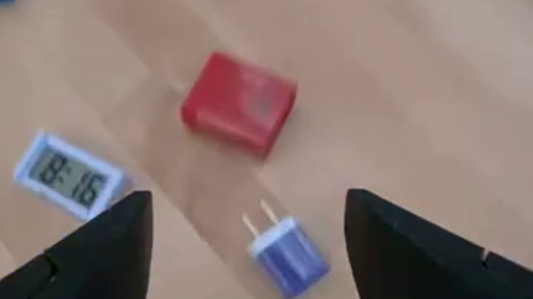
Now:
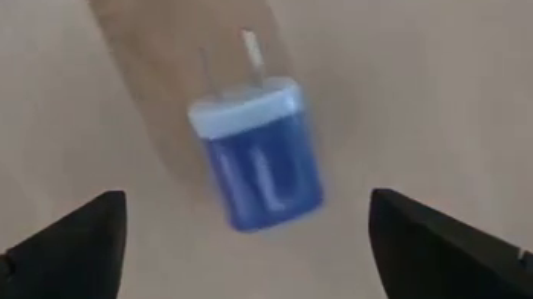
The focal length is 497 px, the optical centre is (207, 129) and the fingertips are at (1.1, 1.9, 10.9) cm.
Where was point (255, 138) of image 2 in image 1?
[280, 244]
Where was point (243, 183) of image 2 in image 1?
[282, 271]
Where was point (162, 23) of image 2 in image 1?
[222, 216]
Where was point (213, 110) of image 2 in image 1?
[256, 240]
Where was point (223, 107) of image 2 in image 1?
[261, 236]
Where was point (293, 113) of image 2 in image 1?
[296, 225]
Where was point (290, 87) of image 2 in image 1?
[288, 215]
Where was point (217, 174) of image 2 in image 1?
[268, 271]
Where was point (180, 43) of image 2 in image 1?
[234, 223]
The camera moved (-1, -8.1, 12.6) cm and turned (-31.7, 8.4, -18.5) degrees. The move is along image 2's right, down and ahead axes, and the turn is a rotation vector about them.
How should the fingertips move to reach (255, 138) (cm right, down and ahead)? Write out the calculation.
Same point in image 1: (280, 244)
Lens distortion: small
Corrected for the turn = (280, 244) rotated by (31.7, -8.4, 18.5) degrees = (212, -28)
Disparity in y = -28 - 138 = -166 px
Pixels from centre = -28 - 129 = -157 px
Depth = (focal length * move down - pixels from centre * move ahead) / disparity = (497 * (-8.1) - (-157) * 12.6) / (-166) = (-4025.7 - (-1978.2)) / (-166) = -2047.5 / (-166) = 12.3 cm
Right of the camera = (x - centre x) * depth / focal length = (255 - 207) * 12.3 / 497 = 1.2 cm
Down from the camera = (y - centre y) * depth / focal length = (138 - 129) * 12.3 / 497 = 0.2 cm
Offset = (right, down, depth) - fingertips = (1.2, 0.2, 12.3) - (1.1, 1.9, 10.9) = (0.1, -1.7, 1.4) cm
Between the fingers? no
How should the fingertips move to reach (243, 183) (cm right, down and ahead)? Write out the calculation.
Same point in image 1: (282, 271)
Lens distortion: small
Corrected for the turn = (282, 271) rotated by (31.7, -8.4, 18.5) degrees = (204, -2)
Disparity in y = -2 - 183 = -185 px
Pixels from centre = -2 - 129 = -131 px
Depth = (focal length * move down - pixels from centre * move ahead) / disparity = (497 * (-8.1) - (-131) * 12.6) / (-185) = (-4025.7 - (-1650.6)) / (-185) = -2375.1 / (-185) = 12.8 cm
Right of the camera = (x - centre x) * depth / focal length = (243 - 207) * 12.8 / 497 = 0.9 cm
Down from the camera = (y - centre y) * depth / focal length = (183 - 129) * 12.8 / 497 = 1.4 cm
Offset = (right, down, depth) - fingertips = (0.9, 1.4, 12.8) - (1.1, 1.9, 10.9) = (-0.2, -0.5, 1.9) cm
Between the fingers? no
